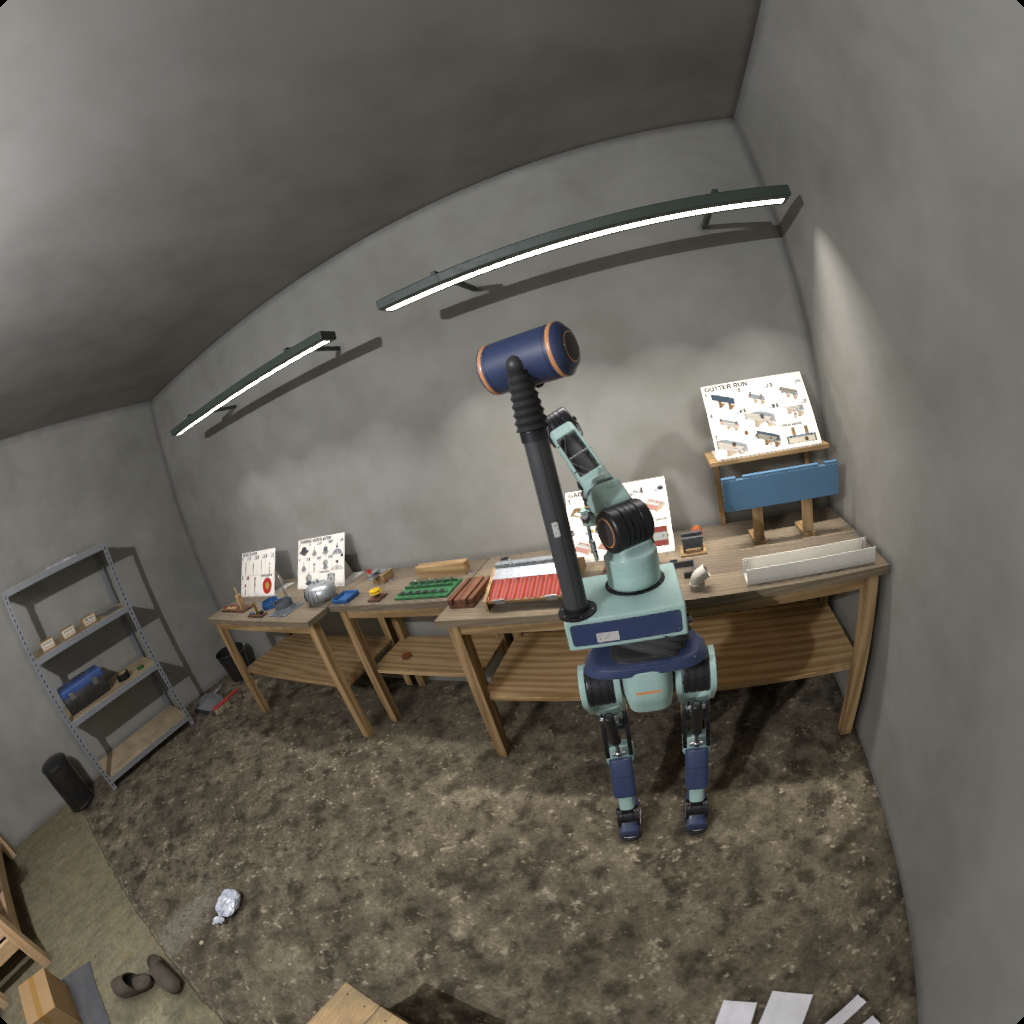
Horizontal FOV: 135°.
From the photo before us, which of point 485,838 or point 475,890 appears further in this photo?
point 485,838

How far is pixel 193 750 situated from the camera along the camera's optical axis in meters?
2.073

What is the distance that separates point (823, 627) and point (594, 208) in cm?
195.4

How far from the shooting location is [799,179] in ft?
2.905

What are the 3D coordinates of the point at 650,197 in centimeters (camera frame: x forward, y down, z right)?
(135.7, -126.0, 55.5)

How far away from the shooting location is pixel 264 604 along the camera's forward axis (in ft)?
7.040

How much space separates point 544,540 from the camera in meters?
1.988

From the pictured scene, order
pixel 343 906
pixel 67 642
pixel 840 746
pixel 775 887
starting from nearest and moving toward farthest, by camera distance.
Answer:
pixel 775 887 → pixel 343 906 → pixel 840 746 → pixel 67 642

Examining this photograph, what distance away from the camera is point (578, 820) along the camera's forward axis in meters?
1.326

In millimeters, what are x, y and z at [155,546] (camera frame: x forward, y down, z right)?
(2712, 283, -2928)

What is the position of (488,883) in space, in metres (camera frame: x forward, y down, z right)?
(1.123, 1.297, -0.082)

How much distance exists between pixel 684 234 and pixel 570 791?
2.260 meters

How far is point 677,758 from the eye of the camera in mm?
1477

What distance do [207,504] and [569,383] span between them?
9.396 ft

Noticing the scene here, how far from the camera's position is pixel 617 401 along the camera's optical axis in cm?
168.7

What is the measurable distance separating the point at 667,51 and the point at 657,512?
5.565 ft

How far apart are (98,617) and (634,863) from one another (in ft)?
11.452

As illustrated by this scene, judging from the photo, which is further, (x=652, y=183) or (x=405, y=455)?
(x=405, y=455)

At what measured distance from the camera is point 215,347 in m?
2.305

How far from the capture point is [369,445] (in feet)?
6.990

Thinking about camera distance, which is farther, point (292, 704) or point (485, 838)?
point (292, 704)

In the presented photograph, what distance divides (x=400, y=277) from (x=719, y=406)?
4.979ft

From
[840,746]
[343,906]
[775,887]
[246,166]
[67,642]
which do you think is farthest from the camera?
[67,642]
